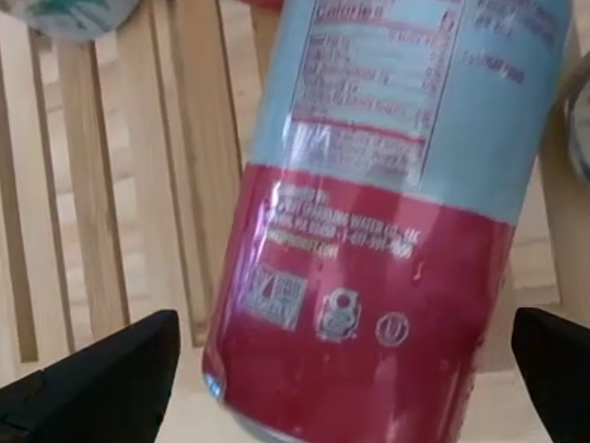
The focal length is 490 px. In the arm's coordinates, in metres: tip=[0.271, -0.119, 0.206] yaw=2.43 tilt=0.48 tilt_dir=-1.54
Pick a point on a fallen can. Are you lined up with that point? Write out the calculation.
Fallen can: at (393, 195)
Where the gripper would land: (351, 324)
Offset right in the image: about 0.013 m
Offset up in the image: about 0.027 m
Image right, in the arm's axes = (cos(yaw), sin(yaw)) = (cos(2.43), sin(2.43)) = (-0.757, 0.653)
Image up, in the arm's axes = (-sin(yaw), cos(yaw)) = (-0.653, -0.757)
Move = offset right * image right + offset up * image up = 0.013 * (-0.757, 0.653) + 0.027 * (-0.653, -0.757) = (-0.027, -0.012) m
New position = tip + move = (0.271, -0.119) + (-0.027, -0.012) = (0.244, -0.131) m
Length of the move = sqrt((-0.027)^2 + (-0.012)^2) = 0.030 m
Lined up (within 0.02 m)? 0.030 >= 0.02, so no
